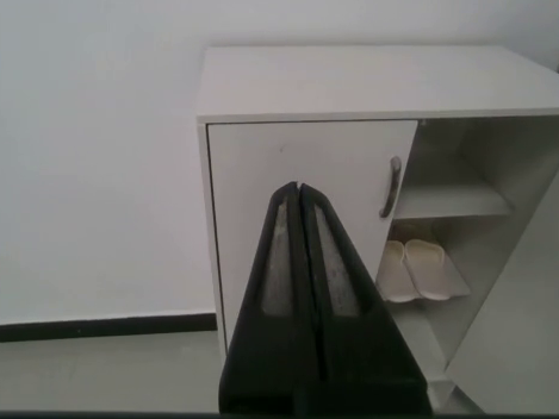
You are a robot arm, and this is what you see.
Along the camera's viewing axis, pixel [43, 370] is 93.5 centimeters out.
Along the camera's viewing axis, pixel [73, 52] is 59.8 centimeters out.
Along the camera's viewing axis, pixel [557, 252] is 56.4 centimeters out.
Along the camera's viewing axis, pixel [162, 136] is 69.4 centimeters out.
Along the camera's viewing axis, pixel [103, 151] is 70.1 centimeters out.
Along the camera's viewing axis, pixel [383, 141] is 44.0 centimeters out.
